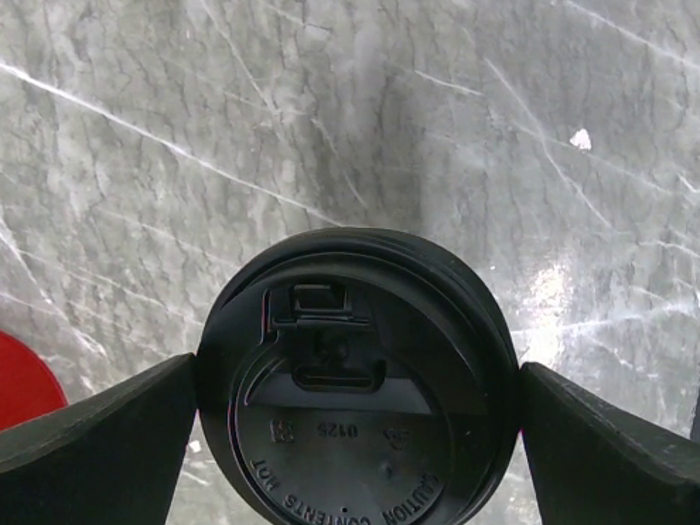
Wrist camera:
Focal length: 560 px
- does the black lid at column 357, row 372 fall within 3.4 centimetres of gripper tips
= Yes
